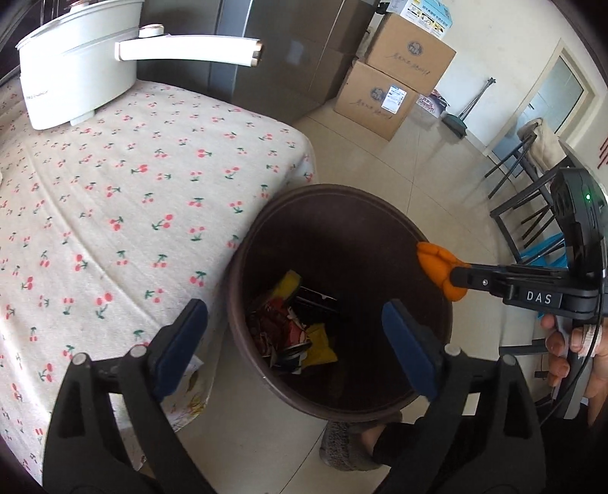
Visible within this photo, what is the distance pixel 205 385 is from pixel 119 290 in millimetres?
192

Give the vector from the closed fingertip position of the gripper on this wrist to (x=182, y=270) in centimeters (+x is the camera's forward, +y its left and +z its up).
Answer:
(1.2, 7.4, 1.4)

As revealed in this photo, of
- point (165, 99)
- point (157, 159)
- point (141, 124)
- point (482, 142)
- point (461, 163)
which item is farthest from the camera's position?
point (482, 142)

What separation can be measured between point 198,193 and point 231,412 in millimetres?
397

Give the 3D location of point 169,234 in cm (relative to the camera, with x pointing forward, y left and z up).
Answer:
(15.4, 9.1, 0.3)

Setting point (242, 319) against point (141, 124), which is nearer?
point (242, 319)

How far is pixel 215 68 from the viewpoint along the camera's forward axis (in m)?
0.356

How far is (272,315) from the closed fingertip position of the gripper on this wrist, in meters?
0.259

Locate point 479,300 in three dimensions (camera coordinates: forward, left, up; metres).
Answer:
(0.669, -0.717, -0.239)

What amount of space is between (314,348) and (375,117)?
3.361 ft

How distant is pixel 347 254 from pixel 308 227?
0.091 m

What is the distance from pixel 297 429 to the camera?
351mm

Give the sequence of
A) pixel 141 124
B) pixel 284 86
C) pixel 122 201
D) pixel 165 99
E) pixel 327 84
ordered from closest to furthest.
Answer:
pixel 122 201
pixel 141 124
pixel 165 99
pixel 284 86
pixel 327 84

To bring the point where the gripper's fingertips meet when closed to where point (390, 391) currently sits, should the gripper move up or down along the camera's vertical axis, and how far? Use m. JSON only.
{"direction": "down", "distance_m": 0.129}

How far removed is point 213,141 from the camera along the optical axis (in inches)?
8.86

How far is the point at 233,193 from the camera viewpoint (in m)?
0.190

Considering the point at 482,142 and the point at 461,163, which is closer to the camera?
the point at 461,163

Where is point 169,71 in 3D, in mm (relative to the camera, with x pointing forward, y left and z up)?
(380, 289, 389)

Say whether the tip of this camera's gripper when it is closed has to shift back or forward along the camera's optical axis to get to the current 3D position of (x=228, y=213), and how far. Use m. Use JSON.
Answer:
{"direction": "forward", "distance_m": 0.047}

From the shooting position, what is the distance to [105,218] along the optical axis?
14.4 cm

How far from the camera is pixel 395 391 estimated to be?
0.618 ft

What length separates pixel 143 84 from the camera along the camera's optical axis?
28.2cm

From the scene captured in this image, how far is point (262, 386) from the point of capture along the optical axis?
38.4cm

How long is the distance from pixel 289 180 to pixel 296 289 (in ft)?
0.649

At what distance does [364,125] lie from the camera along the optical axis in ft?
3.324

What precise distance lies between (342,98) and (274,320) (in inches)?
40.38

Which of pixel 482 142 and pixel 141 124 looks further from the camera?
pixel 482 142
